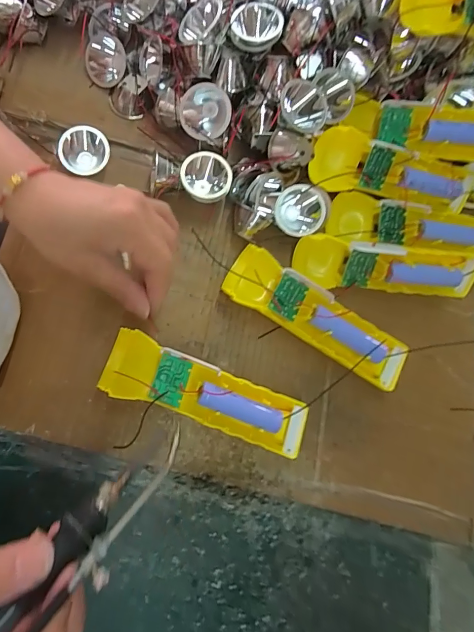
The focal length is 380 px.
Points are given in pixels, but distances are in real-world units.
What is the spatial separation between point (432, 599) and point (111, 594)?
231 millimetres

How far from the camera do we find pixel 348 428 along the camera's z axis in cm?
34.5

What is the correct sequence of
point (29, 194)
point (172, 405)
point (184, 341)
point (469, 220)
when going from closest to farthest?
point (29, 194), point (172, 405), point (184, 341), point (469, 220)

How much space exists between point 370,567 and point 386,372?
14.2 centimetres

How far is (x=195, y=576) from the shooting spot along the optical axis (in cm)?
30.6

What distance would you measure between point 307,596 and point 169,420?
155 mm

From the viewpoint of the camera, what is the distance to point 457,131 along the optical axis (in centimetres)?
33.4

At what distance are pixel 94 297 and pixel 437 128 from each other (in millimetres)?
318

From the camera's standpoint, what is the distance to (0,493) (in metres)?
0.282

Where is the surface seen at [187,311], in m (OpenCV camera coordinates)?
(-0.047, -0.007, 0.331)

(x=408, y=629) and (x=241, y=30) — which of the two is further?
(x=408, y=629)

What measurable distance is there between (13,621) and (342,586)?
0.234 metres

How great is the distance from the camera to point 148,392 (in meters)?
0.288

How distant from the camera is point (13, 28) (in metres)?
0.274

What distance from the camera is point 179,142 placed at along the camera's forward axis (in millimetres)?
339

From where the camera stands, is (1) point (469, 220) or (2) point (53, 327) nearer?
(2) point (53, 327)

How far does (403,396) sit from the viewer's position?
35.5 cm

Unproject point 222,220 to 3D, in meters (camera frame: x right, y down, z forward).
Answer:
(-0.017, -0.092, 0.348)

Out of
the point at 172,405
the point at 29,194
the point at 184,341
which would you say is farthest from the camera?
the point at 184,341

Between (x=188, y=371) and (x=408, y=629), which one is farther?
(x=408, y=629)

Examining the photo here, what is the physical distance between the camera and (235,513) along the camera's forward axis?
1.049ft

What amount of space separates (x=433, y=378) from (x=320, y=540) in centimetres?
15.9

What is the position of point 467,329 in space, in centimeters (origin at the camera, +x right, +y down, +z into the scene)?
(19.4, 0.5, 38.1)
